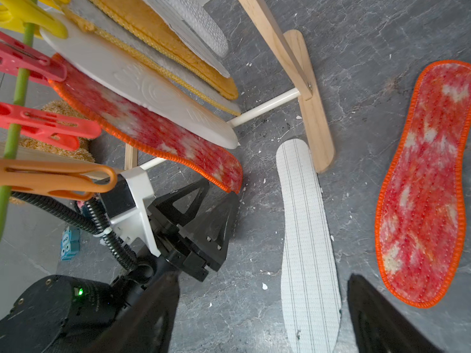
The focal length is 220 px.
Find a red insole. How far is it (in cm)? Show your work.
Position in the image: (419, 212)
Endpoints: (411, 305), (438, 61)
Apparent size = √((438 - 411)² + (305 - 61)²) = 245 px
Real size ≈ 24.8 cm
Distance from the camera = focal length · real size / apparent size = 220 · 24.8 / 245 = 22.3 cm
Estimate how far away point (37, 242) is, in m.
0.59
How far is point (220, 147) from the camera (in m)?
0.30
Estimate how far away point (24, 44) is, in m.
0.13
